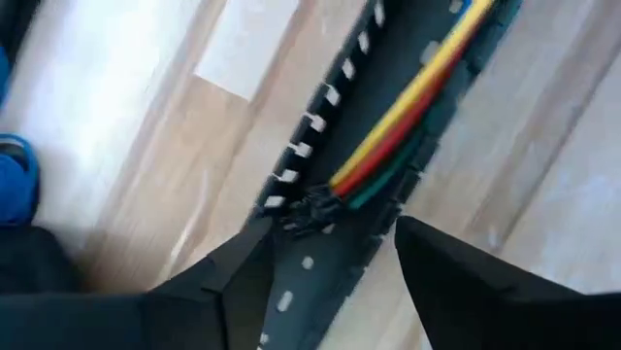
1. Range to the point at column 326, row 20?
Roughly 17.3 cm from the viewpoint.
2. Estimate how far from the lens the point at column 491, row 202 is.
Roughly 15.0 cm.
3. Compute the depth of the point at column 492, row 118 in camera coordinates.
Somewhere near 15.1 cm.
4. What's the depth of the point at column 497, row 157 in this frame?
Roughly 15.0 cm from the viewpoint.
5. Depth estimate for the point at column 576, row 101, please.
14.1 cm or so.
